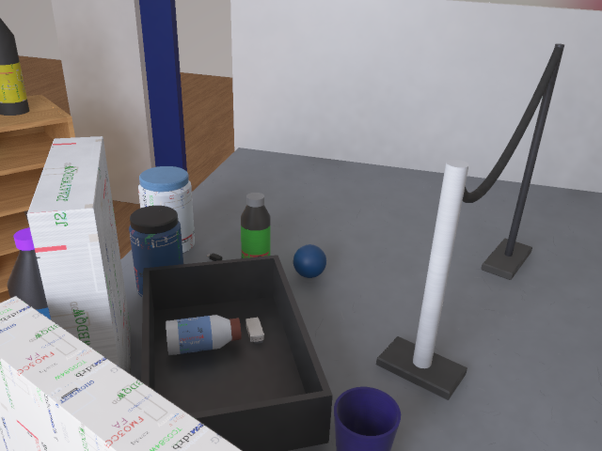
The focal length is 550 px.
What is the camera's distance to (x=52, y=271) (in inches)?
20.10

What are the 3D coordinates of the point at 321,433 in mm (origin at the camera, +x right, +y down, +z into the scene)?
(23, 236, 619)

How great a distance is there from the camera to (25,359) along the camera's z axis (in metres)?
0.433

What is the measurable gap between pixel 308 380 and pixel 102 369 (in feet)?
0.986

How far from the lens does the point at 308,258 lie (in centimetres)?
89.7

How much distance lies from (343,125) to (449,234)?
80.3cm

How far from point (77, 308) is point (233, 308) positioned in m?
0.332

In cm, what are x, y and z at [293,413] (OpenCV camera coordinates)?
(-0.7, 20.5, 59.3)

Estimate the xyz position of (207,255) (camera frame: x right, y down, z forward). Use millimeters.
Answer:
(-166, 53, 977)

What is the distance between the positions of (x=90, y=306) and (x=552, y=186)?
114.7 cm

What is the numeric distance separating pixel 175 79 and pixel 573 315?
183.3 centimetres

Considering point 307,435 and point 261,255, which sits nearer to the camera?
point 307,435

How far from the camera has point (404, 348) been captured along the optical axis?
0.756m

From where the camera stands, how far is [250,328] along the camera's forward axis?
0.788 metres

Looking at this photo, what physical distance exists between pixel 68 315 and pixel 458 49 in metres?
1.031

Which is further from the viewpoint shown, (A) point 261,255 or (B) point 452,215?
(A) point 261,255

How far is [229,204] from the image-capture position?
1172mm

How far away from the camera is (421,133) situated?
1341 millimetres

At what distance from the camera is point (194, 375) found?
2.351 feet

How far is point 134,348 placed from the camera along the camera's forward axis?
2.508ft
